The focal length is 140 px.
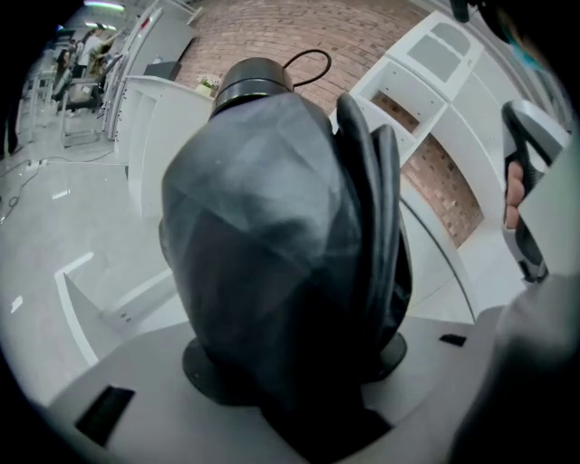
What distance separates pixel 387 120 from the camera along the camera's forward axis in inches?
12.45

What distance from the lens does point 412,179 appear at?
0.570 m

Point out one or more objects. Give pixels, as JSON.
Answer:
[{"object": "umbrella", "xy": [264, 255]}, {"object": "drawer", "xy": [91, 309]}]
